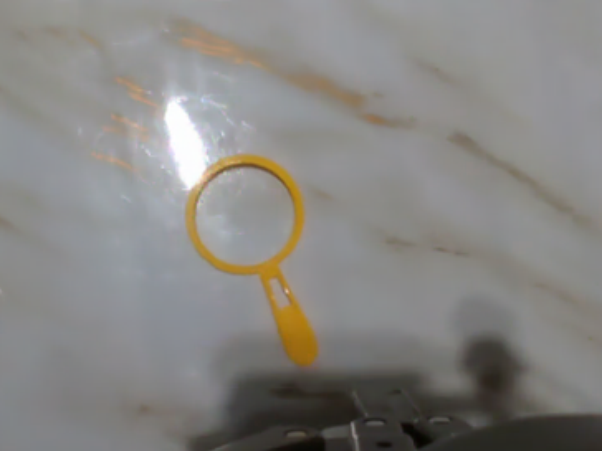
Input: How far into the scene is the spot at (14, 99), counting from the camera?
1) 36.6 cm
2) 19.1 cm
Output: 1
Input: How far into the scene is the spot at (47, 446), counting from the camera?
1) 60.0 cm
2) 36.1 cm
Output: 2
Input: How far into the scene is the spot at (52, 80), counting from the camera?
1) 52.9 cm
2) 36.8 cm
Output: 2
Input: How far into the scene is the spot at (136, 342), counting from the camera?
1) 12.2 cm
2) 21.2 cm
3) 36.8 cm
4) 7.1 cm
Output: 3
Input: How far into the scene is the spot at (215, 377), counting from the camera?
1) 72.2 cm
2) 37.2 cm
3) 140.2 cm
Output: 2
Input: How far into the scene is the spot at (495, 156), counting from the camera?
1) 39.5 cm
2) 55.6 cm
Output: 1
